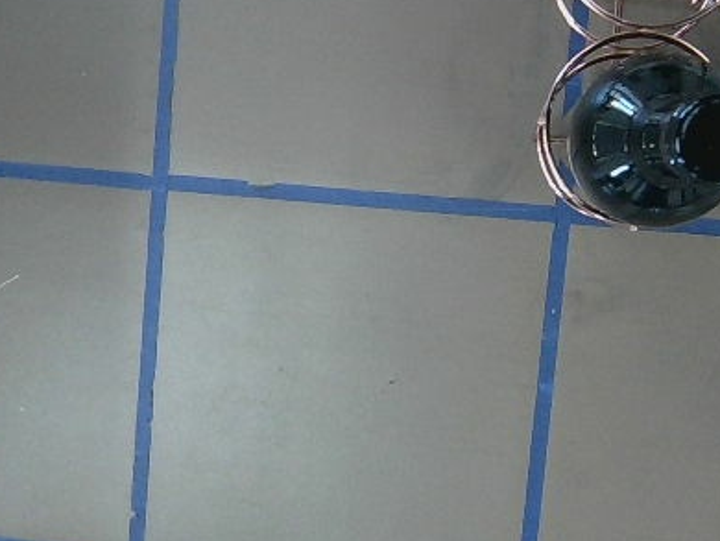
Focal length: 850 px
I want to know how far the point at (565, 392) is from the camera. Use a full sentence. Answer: The distance between the lens and the point at (565, 392) is 19.8 inches.
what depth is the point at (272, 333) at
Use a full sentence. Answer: The distance between the lens and the point at (272, 333) is 20.9 inches.
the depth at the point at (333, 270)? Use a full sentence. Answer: The depth at the point at (333, 270) is 20.5 inches.
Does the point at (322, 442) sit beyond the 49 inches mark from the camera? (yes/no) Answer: No
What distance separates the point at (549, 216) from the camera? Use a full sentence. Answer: The camera sees the point at (549, 216) at a depth of 19.5 inches.
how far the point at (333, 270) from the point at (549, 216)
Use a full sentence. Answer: Measured in 3D, the distance from the point at (333, 270) to the point at (549, 216) is 5.3 inches.
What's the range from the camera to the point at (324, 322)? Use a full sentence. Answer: The camera's distance to the point at (324, 322) comes out to 20.7 inches.
